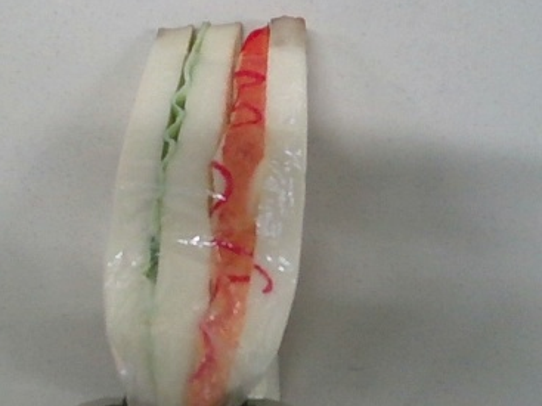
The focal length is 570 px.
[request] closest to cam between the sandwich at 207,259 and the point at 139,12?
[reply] The closer one is the sandwich at 207,259.
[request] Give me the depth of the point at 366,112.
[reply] 19.4 cm or so.
